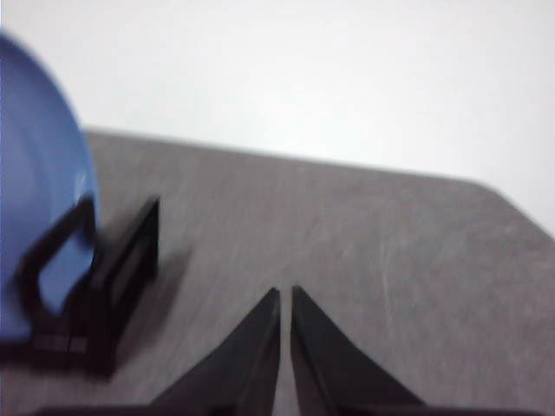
the blue plate at pixel (47, 171) distance from fingertips (cm) = 27.5
